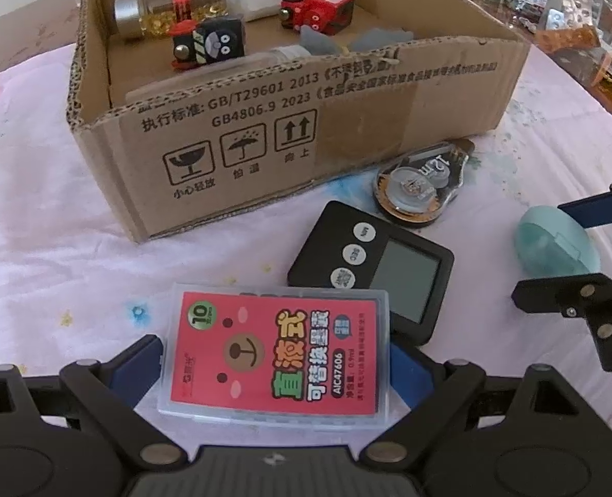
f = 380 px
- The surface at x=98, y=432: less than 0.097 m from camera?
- Yes.
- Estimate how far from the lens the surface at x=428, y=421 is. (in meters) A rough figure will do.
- About 0.07 m.
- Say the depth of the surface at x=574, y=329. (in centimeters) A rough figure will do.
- About 17 cm.
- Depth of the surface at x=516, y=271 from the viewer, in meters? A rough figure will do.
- About 0.18 m.
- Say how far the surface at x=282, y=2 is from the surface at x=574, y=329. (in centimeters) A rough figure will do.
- About 30 cm.
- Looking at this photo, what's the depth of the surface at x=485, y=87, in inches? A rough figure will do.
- About 8 in.
